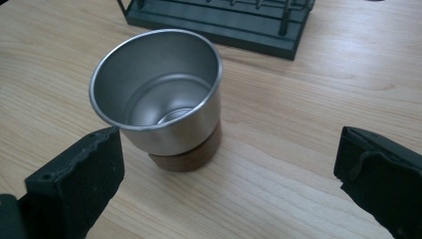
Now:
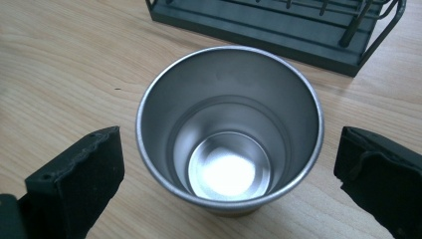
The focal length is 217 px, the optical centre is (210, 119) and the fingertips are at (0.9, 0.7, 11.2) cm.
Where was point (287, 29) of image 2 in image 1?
[237, 24]
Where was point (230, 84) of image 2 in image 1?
[173, 61]
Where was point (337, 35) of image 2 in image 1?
[276, 26]
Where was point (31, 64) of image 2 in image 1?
[21, 65]
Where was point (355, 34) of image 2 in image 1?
[290, 24]
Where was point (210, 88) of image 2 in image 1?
[158, 66]
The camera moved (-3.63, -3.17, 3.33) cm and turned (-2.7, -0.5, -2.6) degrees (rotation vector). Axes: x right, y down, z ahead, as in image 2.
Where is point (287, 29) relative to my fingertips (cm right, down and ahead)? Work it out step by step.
Same point in image 1: (237, 24)
Lens distortion: small
With the camera's turn undone = (237, 24) rotated by (2.7, 0.5, 2.6) degrees = (244, 13)
Parallax in x = 244 - 287 = -43 px
Pixels from centre = 244 - 210 = 34 px
Depth = (focal length * move right - pixels from centre * move ahead) / parallax = (217 * (-3.63) - 34 * 3.33) / (-43) = (-787.71 - 113.22) / (-43) = -900.93 / (-43) = 21.0 cm
Right of the camera = (x - centre x) * depth / focal length = (287 - 210) * 21.0 / 217 = 7.5 cm
Down from the camera = (y - centre y) * depth / focal length = (29 - 119) * 21.0 / 217 = -8.7 cm
Offset = (right, down, depth) - fingertips = (7.5, -8.7, 21.0) - (0.9, 0.7, 11.2) = (6.6, -9.4, 9.8) cm
Between the fingers? no
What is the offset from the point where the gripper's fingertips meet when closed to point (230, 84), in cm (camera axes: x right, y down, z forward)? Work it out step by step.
Same point in image 1: (173, 61)
Lens distortion: small
With the camera's turn undone = (173, 61) rotated by (2.7, 0.5, 2.6) degrees = (177, 48)
Parallax in x = 177 - 230 = -53 px
Pixels from centre = 177 - 210 = -33 px
Depth = (focal length * move right - pixels from centre * move ahead) / parallax = (217 * (-3.63) - (-33) * 3.33) / (-53) = (-787.71 - (-109.89)) / (-53) = -677.82 / (-53) = 12.8 cm
Right of the camera = (x - centre x) * depth / focal length = (230 - 210) * 12.8 / 217 = 1.2 cm
Down from the camera = (y - centre y) * depth / focal length = (84 - 119) * 12.8 / 217 = -2.1 cm
Offset = (right, down, depth) - fingertips = (1.2, -2.1, 12.8) - (0.9, 0.7, 11.2) = (0.3, -2.8, 1.6) cm
Between the fingers? no
